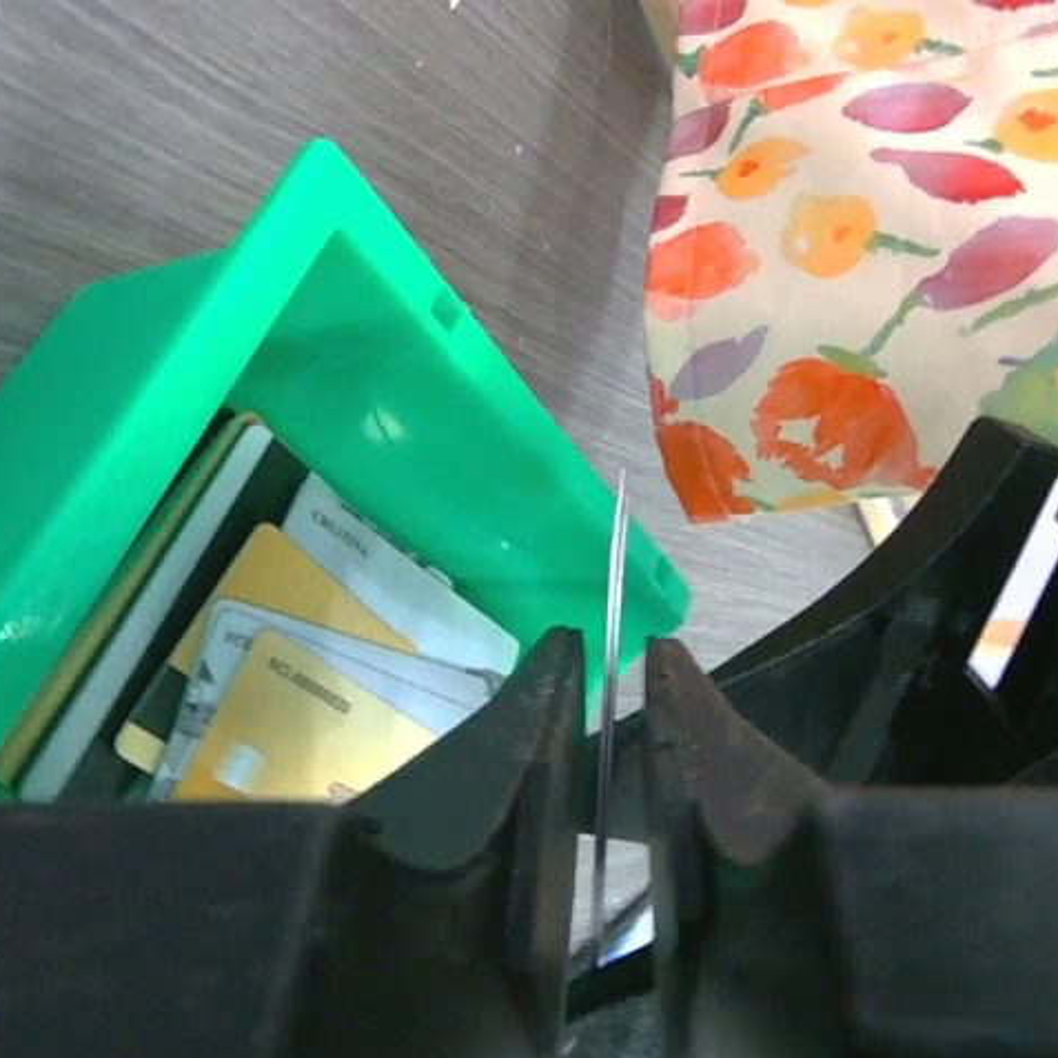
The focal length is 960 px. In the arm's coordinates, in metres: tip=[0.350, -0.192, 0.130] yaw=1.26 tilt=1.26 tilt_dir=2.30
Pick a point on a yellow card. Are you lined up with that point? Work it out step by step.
Yellow card: at (302, 741)
Where the gripper would land if lowered vertically: (249, 644)
Offset right in the image ≈ 0.014 m
Offset up in the image ≈ -0.022 m
Image right, in the arm's axes = (cos(yaw), sin(yaw)) = (cos(1.26), sin(1.26)) = (0.306, 0.952)
Image up, in the arm's axes = (-sin(yaw), cos(yaw)) = (-0.952, 0.306)
Move = offset right × image right + offset up × image up = 0.014 × (0.306, 0.952) + (-0.022) × (-0.952, 0.306) = (0.025, 0.007) m
Goal = tip + move = (0.350, -0.192) + (0.025, 0.007) = (0.375, -0.185) m
Length of the move = √(0.025² + 0.007²) = 0.026 m
Lined up (within 0.02 m)? 0.026 ≥ 0.02, so no
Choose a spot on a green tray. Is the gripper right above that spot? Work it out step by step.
Green tray: at (309, 327)
Where the gripper would land if lowered vertically: (249, 644)
Offset right in the image ≈ -0.012 m, after correcting for the viewing angle (in raw pixels, the point is right of the landing spot)
Offset up in the image ≈ 0.058 m
Image right, in the arm's axes = (cos(yaw), sin(yaw)) = (cos(1.26), sin(1.26)) = (0.306, 0.952)
Image up, in the arm's axes = (-sin(yaw), cos(yaw)) = (-0.952, 0.306)
Move = offset right × image right + offset up × image up = -0.012 × (0.306, 0.952) + 0.058 × (-0.952, 0.306) = (-0.059, 0.006) m
Goal = tip + move = (0.350, -0.192) + (-0.059, 0.006) = (0.291, -0.186) m
Length of the move = √((-0.059)² + 0.006²) = 0.059 m
Lined up (within 0.02 m)? 0.059 ≥ 0.02, so no
